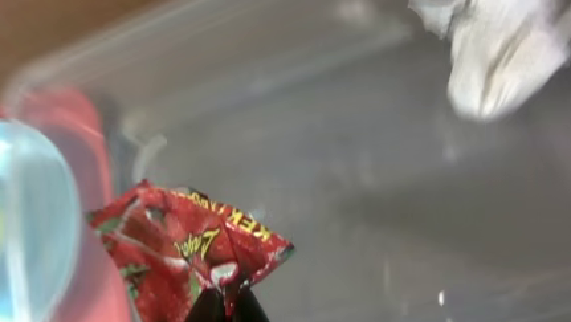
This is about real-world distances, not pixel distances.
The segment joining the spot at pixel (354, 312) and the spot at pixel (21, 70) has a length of 32.6 cm.
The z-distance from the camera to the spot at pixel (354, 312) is 25.1 cm.
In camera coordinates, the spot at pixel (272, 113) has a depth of 28.8 cm.
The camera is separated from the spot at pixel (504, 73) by 23.4 cm.
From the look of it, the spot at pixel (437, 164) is 26.3 cm from the camera.
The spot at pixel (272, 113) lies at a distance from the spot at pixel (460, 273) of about 14.4 cm.
